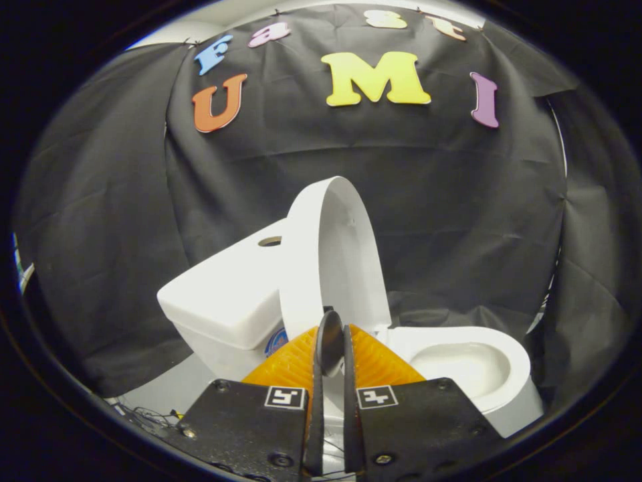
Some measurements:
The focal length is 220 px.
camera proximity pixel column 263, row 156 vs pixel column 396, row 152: pixel column 396, row 152
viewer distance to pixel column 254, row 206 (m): 0.928
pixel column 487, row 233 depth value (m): 0.678
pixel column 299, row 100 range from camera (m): 0.717
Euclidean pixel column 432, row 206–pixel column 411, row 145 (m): 0.281
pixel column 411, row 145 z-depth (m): 0.679
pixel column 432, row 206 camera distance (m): 0.740
